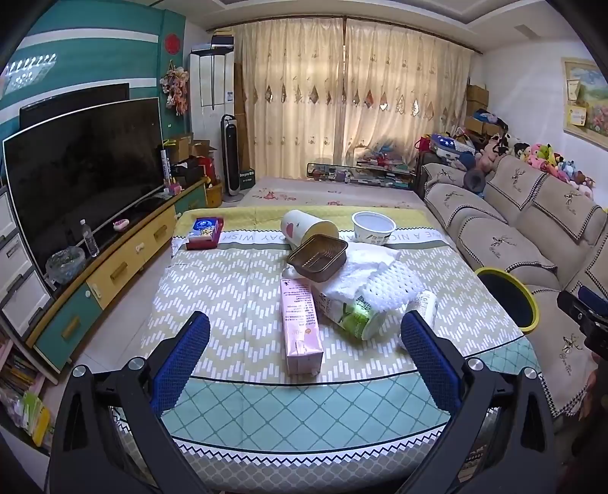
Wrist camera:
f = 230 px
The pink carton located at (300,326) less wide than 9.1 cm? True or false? True.
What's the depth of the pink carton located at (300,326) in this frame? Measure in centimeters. 25.1
